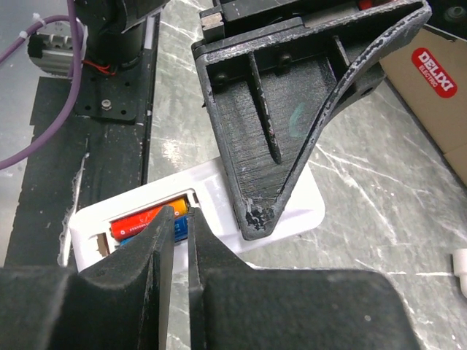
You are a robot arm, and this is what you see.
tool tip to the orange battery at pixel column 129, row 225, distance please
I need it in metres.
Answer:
0.028 metres
